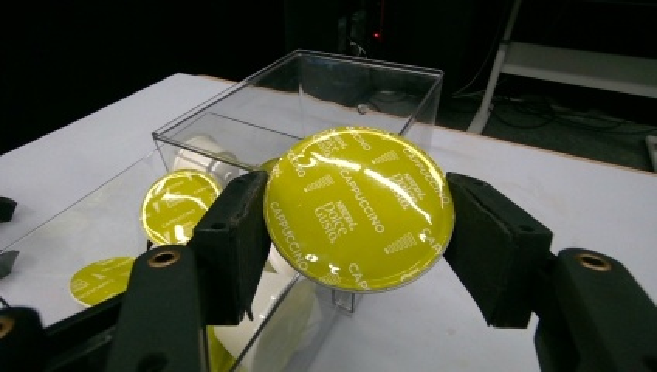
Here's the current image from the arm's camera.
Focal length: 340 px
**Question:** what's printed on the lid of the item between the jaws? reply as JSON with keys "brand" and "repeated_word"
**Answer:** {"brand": "Nescafé Dolce Gusto", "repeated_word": "CAPPUCCINO"}

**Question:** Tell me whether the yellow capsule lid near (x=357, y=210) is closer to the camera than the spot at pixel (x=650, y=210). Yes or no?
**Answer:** Yes

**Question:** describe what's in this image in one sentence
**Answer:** A black gripper holds a coffee capsule with a yellow-green lid in front of a clear plastic box on a white table, with more capsules in and around the box.

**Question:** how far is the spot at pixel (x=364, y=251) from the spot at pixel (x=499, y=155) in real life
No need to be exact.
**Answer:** 37 centimeters

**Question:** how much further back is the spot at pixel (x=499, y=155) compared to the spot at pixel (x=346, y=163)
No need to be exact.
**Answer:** 30 centimeters

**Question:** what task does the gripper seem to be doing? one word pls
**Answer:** Picking

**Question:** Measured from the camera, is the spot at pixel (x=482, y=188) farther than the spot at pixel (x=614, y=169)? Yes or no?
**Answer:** No

